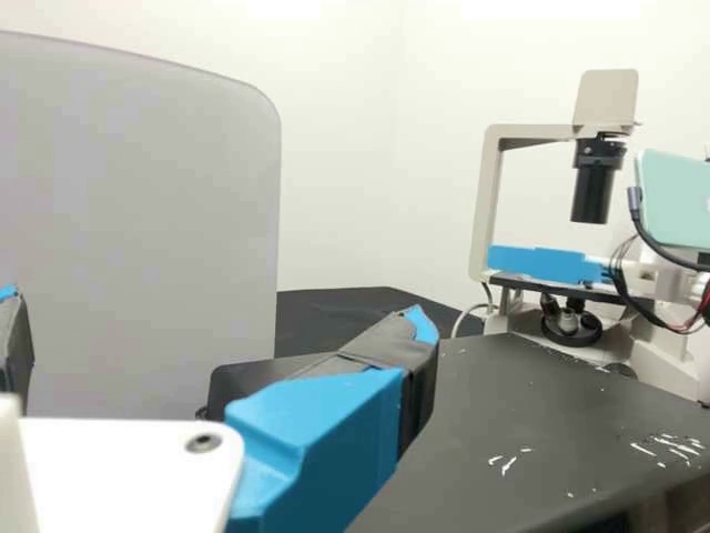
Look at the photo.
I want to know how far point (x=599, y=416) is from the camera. 371 millimeters
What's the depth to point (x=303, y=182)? 1225 millimeters
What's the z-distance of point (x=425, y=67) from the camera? 1262 millimeters
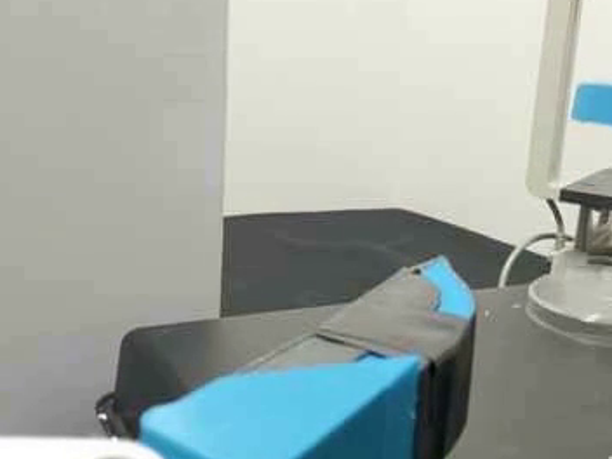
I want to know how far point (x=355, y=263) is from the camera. 1042 millimeters
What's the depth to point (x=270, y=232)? 1180 millimeters
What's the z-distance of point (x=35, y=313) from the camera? 413 millimeters
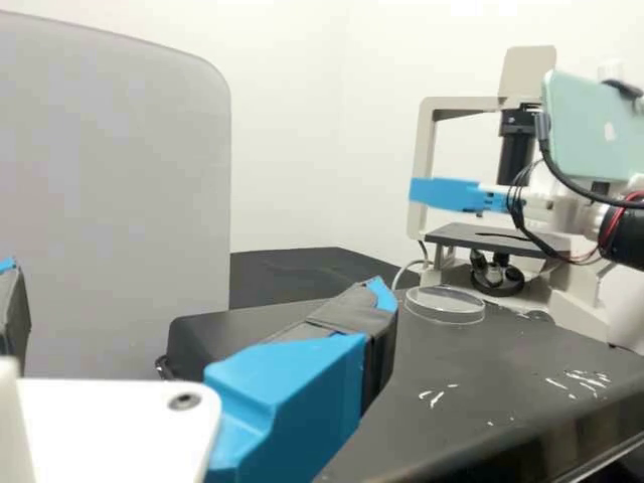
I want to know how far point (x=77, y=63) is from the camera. 354 millimeters
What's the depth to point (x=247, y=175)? 1208 millimeters
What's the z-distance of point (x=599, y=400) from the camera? 313 millimeters
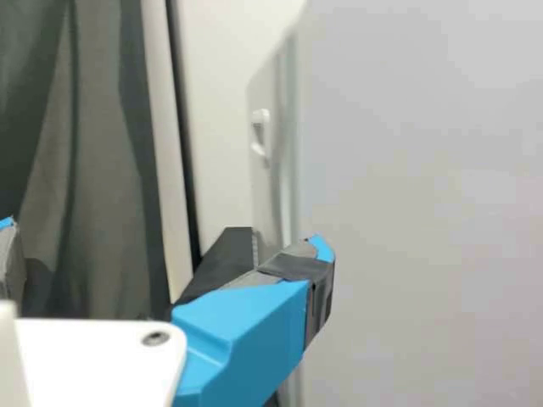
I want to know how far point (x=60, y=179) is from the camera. 727 millimeters
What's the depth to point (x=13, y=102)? 701 millimeters
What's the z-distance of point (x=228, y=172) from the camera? 792 millimeters
